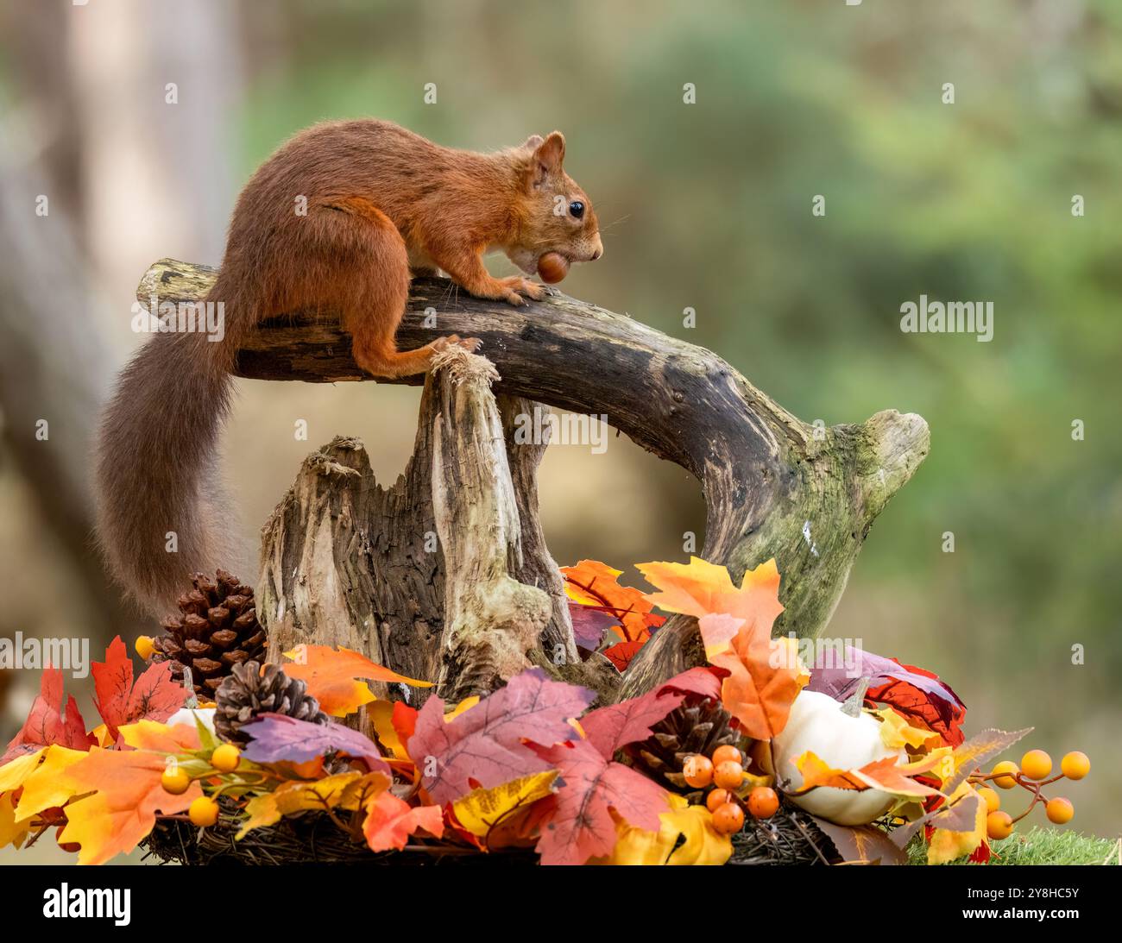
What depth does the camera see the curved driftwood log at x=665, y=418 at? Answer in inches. I'd estimate 38.1 inches.
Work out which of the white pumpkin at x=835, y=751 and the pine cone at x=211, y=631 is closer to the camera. The white pumpkin is nearer.
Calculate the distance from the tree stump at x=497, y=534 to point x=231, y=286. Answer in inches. The distance is about 9.4 inches.
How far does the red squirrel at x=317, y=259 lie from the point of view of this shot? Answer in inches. Depth: 39.3 inches.
